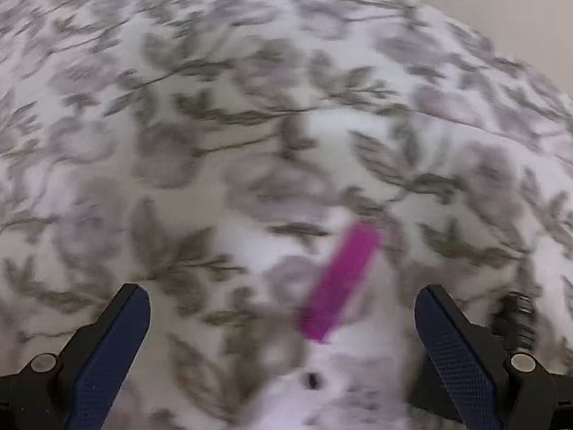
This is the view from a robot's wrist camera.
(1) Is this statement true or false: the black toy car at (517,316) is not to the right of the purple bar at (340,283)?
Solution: false
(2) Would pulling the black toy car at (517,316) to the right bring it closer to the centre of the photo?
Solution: no
